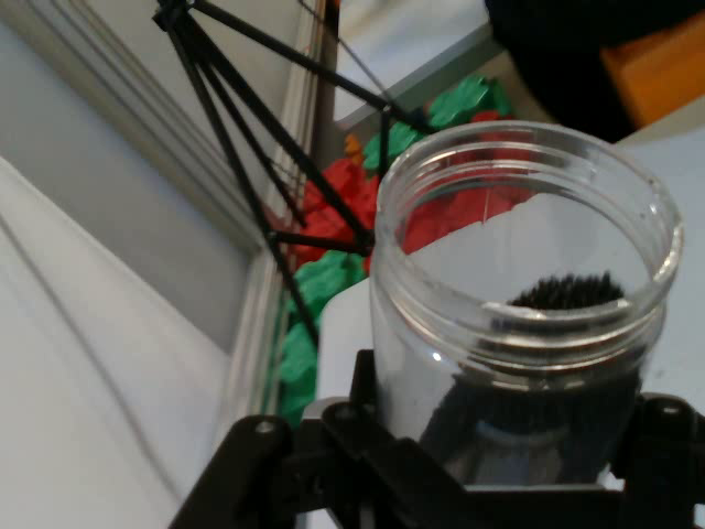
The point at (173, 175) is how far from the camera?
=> 1103 mm
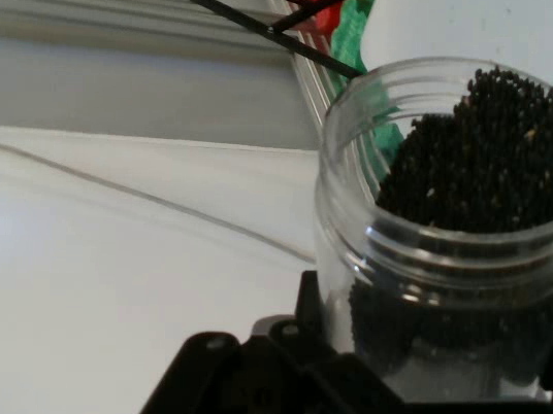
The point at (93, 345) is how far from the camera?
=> 675 mm
